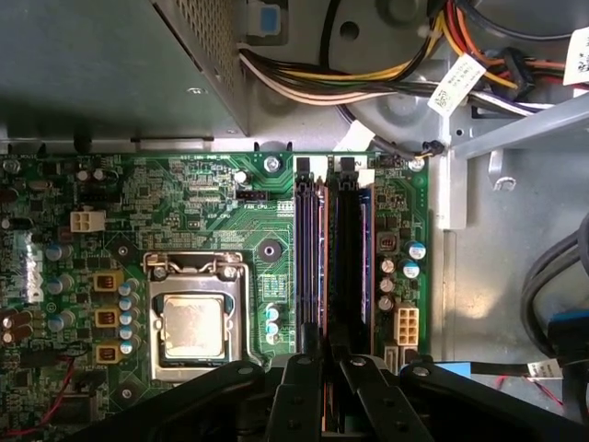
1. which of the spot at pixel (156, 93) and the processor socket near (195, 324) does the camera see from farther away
processor socket near (195, 324)
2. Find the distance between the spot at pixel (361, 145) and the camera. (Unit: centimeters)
18.3
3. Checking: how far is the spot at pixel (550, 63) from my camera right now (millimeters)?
178
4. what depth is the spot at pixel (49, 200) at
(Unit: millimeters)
185
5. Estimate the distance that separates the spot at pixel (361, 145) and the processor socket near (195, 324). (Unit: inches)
4.8
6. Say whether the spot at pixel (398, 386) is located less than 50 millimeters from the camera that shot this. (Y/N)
N
